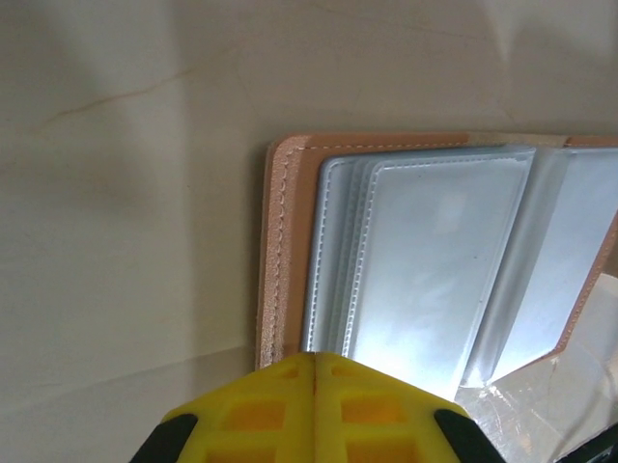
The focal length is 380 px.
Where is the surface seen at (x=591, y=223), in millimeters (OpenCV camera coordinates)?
(106, -3, 141)

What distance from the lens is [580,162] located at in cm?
11.9

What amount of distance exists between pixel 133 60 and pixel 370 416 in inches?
3.05

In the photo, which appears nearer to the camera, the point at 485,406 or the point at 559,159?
the point at 559,159

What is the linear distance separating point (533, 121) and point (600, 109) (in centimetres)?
3.5

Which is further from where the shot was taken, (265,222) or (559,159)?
(559,159)

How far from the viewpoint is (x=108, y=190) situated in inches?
2.79

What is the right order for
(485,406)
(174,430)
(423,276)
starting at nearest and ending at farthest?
(174,430) < (423,276) < (485,406)

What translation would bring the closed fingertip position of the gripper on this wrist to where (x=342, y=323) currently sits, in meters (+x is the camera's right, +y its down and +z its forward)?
(0.007, -0.010, 0.007)

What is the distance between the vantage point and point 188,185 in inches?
3.05

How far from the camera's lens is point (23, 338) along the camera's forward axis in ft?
0.246

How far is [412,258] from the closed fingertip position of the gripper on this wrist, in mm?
39

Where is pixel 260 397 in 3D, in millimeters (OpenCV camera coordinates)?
(-9, 31, 71)

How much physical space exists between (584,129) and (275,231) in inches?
4.67

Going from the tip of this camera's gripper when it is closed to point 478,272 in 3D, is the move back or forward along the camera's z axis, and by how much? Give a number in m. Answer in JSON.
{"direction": "forward", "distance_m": 0.025}

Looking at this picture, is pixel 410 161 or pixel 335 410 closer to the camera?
pixel 335 410

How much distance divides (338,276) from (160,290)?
1.63 inches

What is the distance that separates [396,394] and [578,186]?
10.2cm

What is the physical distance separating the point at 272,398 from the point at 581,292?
158mm

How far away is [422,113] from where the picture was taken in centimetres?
9.7

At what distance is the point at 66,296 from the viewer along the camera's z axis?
7.5 cm

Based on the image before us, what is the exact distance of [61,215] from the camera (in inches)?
2.72

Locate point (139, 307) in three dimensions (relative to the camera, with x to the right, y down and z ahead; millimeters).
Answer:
(-38, 17, 83)

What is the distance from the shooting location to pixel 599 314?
0.208m

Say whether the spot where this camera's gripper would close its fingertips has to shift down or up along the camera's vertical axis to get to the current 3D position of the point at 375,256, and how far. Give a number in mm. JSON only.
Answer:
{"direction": "up", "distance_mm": 29}

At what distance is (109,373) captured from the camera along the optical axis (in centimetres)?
8.7

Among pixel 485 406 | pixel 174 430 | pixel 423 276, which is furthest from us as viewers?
pixel 485 406
